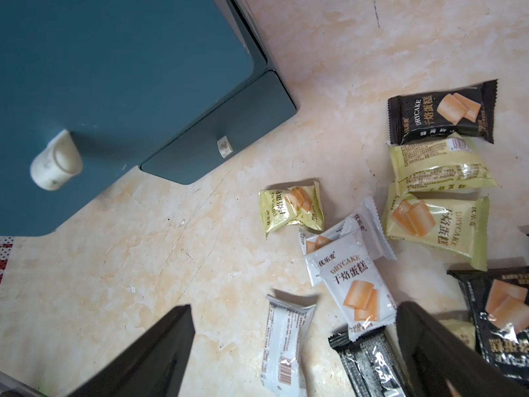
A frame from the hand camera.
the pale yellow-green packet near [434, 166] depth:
18.6 centimeters
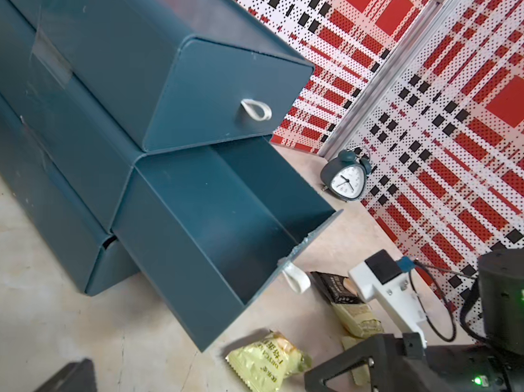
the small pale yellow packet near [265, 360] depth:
30.0 centimeters
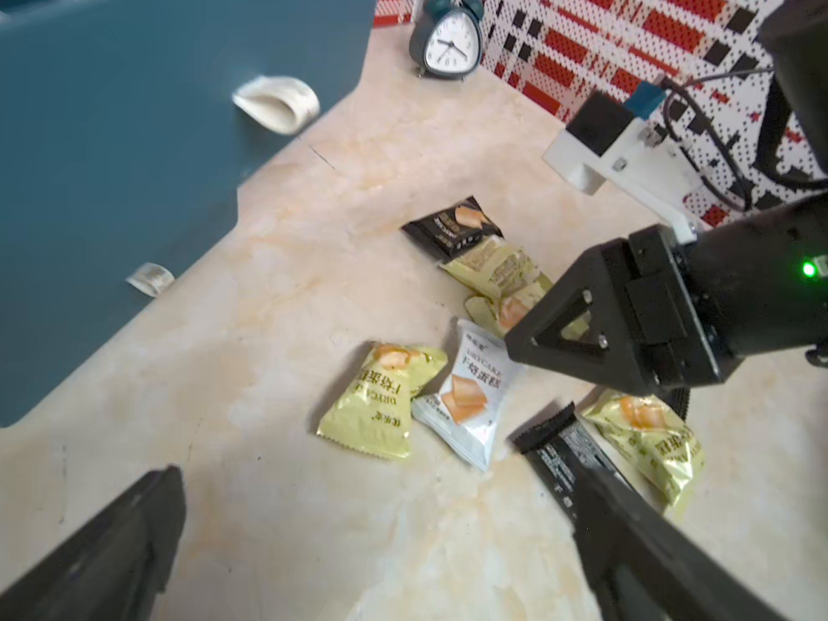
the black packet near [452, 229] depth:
36.5 centimeters
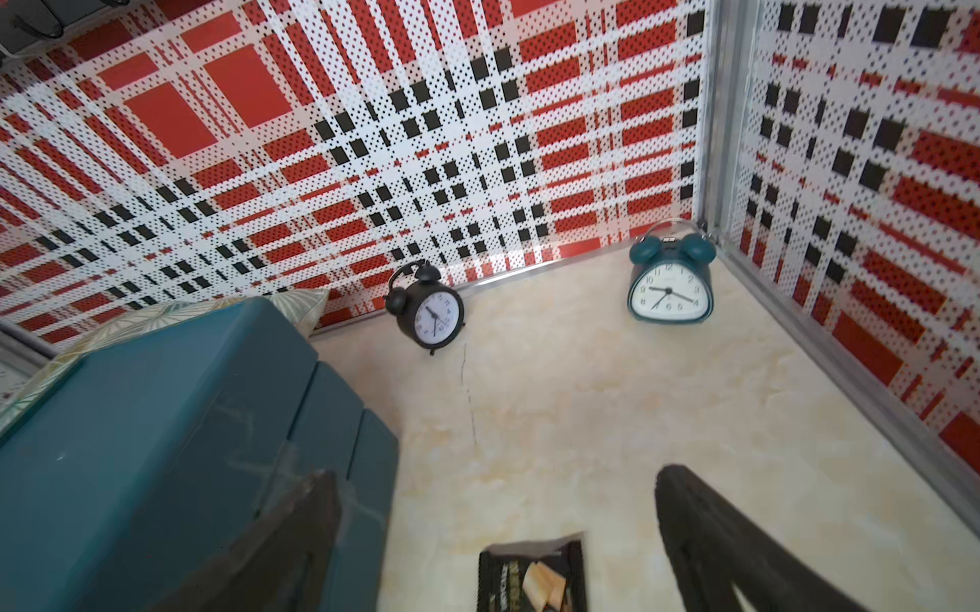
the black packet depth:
28.0 centimeters
